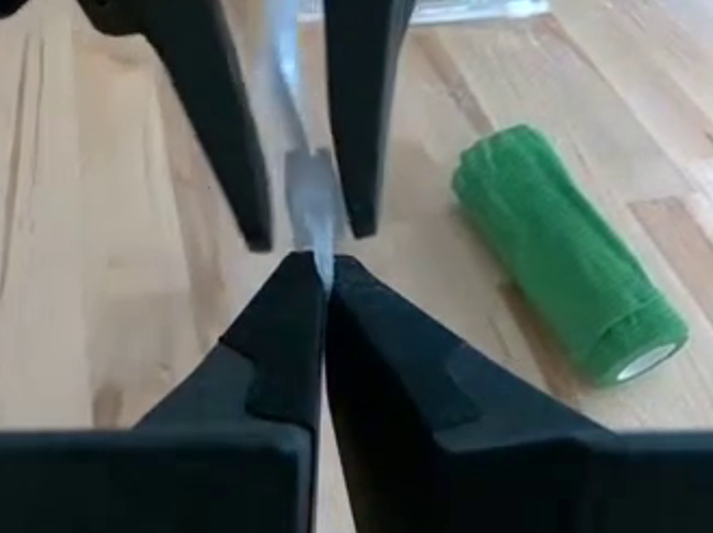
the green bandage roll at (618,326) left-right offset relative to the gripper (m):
right by 0.124
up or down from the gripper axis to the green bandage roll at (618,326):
down
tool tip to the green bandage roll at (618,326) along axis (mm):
126
